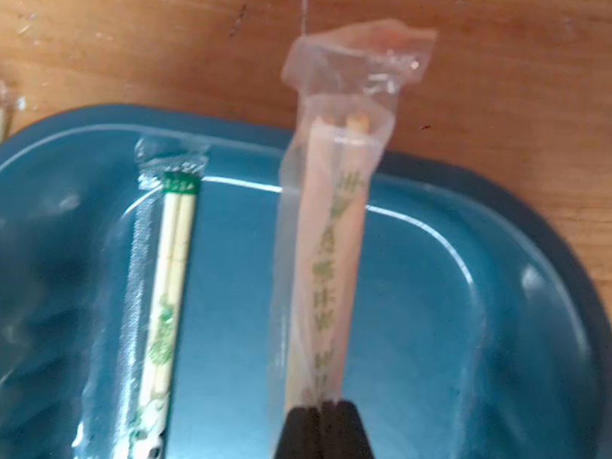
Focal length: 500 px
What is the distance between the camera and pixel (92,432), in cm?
19.4

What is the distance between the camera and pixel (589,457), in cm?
11.9

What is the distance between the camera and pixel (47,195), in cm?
14.9

